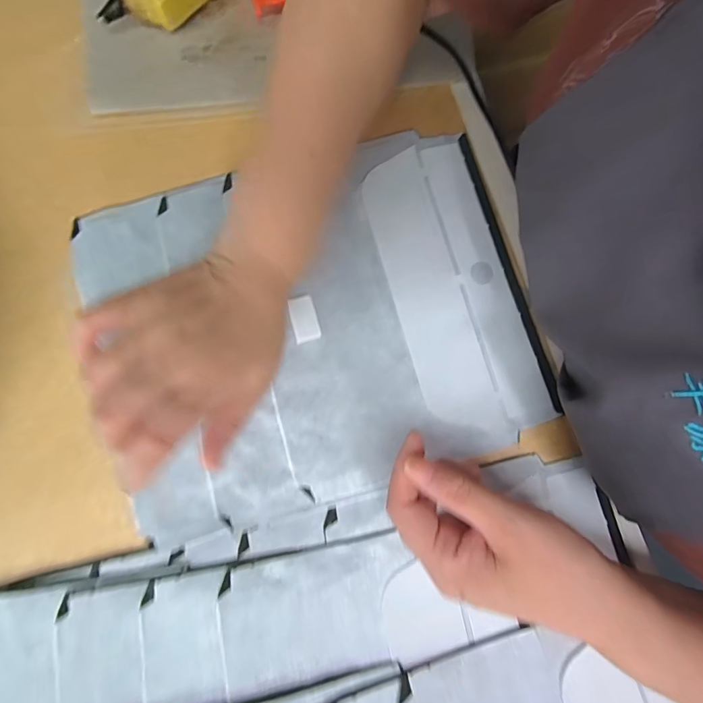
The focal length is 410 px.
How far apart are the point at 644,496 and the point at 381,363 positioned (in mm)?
171

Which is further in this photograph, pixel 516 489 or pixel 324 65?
pixel 516 489

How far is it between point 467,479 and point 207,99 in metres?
0.338

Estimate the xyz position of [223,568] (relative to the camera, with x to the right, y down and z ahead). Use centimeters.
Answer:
(-8.5, 14.4, 27.5)

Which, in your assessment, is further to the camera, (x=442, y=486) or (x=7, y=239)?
(x=7, y=239)

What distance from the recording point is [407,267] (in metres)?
0.314

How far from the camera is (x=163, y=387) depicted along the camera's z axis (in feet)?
0.670

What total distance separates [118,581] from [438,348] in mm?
268

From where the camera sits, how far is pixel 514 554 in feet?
0.656

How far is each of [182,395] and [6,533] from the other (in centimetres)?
19.8

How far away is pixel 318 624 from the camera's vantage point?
27.0 cm

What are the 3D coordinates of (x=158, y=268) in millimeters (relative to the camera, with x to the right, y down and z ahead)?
(-146, -63, 312)

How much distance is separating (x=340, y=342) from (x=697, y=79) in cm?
22.6

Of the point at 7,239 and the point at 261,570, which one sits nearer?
the point at 261,570

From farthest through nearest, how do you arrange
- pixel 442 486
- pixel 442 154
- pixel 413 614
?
pixel 442 154 > pixel 413 614 > pixel 442 486

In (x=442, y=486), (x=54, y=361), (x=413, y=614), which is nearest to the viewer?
(x=442, y=486)

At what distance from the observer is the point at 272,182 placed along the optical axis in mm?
244

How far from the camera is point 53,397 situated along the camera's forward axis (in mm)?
296

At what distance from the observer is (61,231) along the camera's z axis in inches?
12.45

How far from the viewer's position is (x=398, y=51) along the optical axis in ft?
0.813

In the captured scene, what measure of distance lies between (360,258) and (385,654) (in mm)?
269

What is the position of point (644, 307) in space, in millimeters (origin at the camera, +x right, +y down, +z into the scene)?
(143, -21, 202)

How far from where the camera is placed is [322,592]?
275 mm
